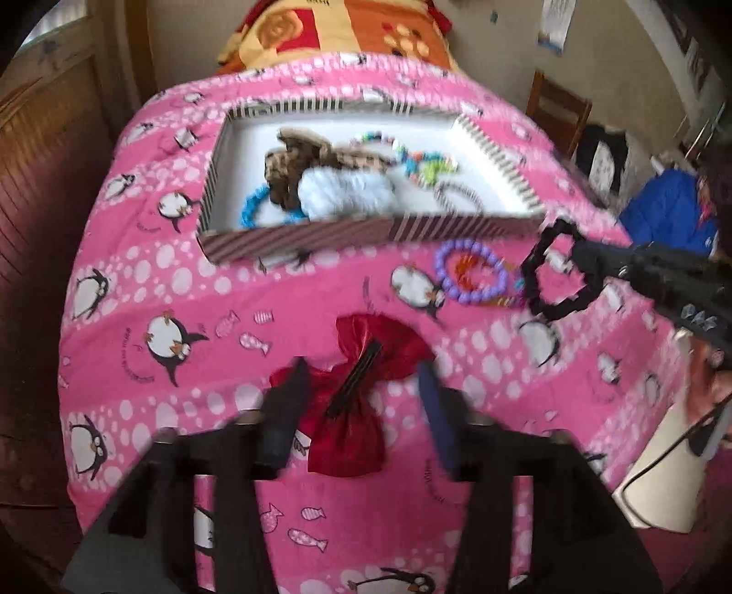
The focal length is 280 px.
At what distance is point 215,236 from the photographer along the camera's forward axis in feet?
0.560

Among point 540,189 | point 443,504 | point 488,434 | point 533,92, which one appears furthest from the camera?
point 533,92

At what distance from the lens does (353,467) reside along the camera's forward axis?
0.139 metres

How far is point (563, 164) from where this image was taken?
1.351 ft

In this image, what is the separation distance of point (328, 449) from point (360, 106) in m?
0.378

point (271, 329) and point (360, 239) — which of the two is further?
point (360, 239)

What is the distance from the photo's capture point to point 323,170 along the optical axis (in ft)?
0.653

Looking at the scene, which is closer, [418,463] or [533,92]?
[418,463]

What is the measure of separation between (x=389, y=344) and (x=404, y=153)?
0.230 meters

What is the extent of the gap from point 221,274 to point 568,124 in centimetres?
137.1

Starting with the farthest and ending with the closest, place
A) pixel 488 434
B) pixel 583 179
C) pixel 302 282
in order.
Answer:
pixel 583 179 → pixel 302 282 → pixel 488 434

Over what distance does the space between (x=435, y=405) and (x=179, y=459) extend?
8.5cm

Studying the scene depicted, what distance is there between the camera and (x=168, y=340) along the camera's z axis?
163mm

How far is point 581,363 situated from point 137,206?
46.3 cm

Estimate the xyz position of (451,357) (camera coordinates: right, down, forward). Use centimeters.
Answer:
(6.3, 4.1, 19.1)

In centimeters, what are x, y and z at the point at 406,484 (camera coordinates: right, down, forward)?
(2.8, 11.4, 14.5)

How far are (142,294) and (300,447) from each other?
6.53 inches

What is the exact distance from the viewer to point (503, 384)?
18.6cm

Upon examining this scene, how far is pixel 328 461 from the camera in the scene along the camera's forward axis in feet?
0.452

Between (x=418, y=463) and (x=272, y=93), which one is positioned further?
(x=272, y=93)

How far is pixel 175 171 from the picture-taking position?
24.1cm

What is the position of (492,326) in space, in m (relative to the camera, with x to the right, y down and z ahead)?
(0.104, 0.022, 0.209)

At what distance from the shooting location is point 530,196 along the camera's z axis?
259 mm
